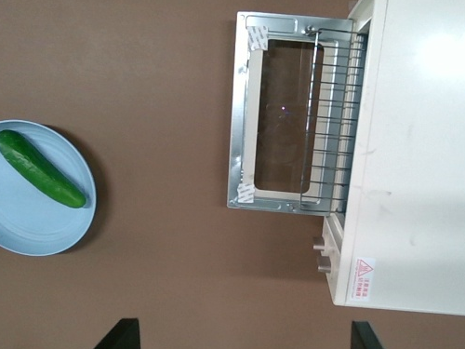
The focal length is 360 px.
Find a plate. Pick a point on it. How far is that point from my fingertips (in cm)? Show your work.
Where the fingertips would meet: at (252, 321), depth ≈ 15.5 cm
Plate: at (21, 220), depth ≈ 60.8 cm
Forward = object depth - fingertip depth = 60.8 - 15.5 = 45.3 cm
Right of the fingertips ≈ -42.3 cm
Down from the fingertips ≈ -1.5 cm
Straight-line distance = sqrt(forward^2 + right^2 + down^2) = sqrt(45.3^2 + (-42.3)^2 + (-1.5)^2) = 62.0 cm
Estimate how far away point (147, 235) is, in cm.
62.2
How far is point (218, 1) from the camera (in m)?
0.53
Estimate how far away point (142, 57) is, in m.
0.55
